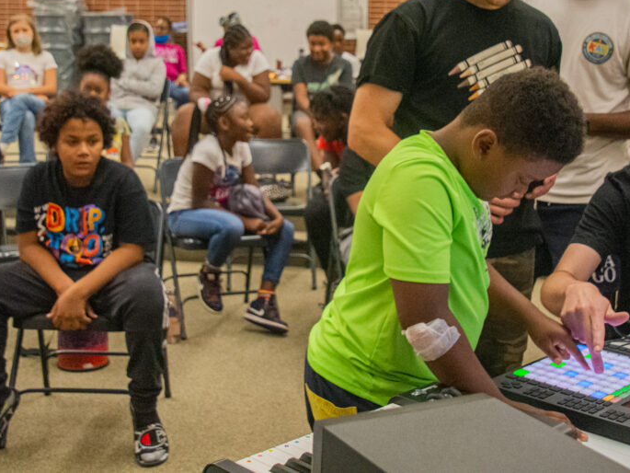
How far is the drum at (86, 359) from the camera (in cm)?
347.3
